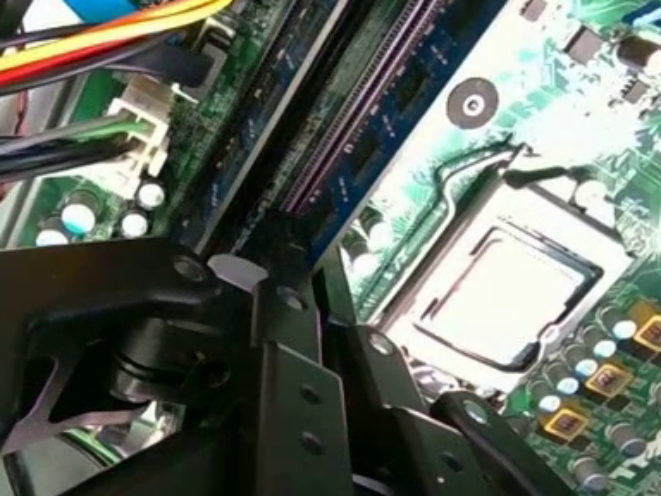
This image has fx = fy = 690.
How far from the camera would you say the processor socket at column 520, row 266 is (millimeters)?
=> Roughly 173 millimeters.
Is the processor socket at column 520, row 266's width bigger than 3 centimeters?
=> Yes.
